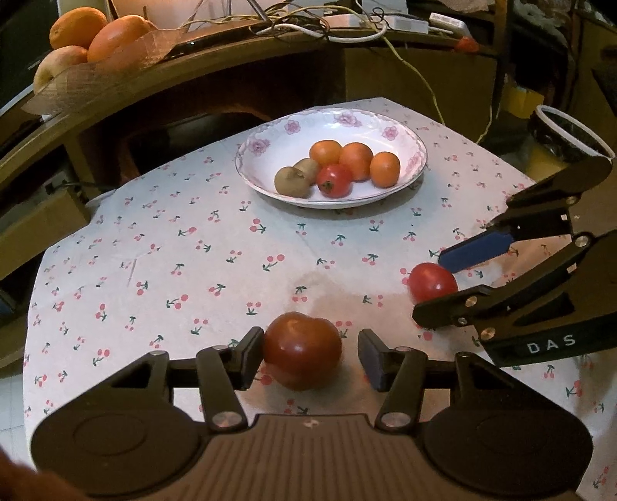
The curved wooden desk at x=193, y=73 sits 236 millimeters from the camera.
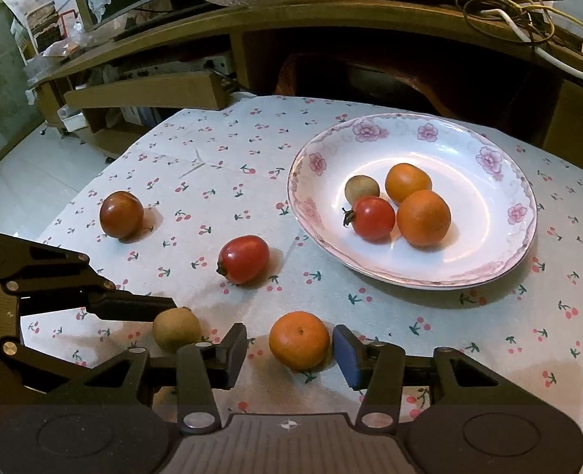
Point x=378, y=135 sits 222 millimeters from the camera.
